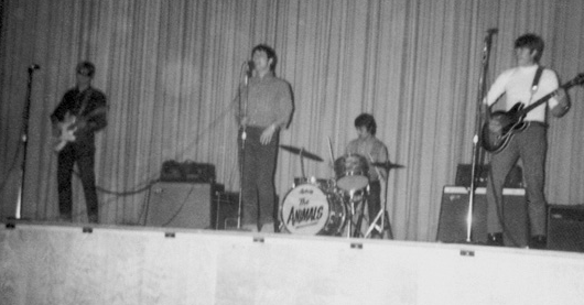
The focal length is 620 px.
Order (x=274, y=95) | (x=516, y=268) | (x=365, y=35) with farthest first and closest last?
1. (x=365, y=35)
2. (x=274, y=95)
3. (x=516, y=268)

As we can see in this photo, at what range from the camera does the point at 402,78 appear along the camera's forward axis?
6547mm

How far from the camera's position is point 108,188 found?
7393mm

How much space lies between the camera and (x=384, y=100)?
6.60 meters

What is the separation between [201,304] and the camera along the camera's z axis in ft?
10.7

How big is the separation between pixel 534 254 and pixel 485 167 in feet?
10.3

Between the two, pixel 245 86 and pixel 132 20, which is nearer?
pixel 245 86

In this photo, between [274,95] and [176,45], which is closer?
[274,95]

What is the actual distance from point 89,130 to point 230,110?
1.88 m

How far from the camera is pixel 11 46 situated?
7.86 m

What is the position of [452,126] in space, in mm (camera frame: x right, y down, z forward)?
(1653, -273, 6337)

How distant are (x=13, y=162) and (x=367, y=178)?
480 cm

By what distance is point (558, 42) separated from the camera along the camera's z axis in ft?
19.7

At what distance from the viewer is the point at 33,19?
25.6 ft

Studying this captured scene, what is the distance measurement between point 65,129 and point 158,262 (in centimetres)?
273

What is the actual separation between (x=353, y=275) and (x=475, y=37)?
400 centimetres

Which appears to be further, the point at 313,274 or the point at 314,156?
the point at 314,156

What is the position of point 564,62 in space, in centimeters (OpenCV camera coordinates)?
(266, -88, 599)

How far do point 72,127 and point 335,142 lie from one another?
2.70m

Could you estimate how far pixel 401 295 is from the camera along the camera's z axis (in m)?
3.01

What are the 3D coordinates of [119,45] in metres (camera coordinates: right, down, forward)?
(-2.10, -1.30, 7.52)

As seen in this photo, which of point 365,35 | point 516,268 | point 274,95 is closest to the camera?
point 516,268

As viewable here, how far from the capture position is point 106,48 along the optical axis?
7.56 meters
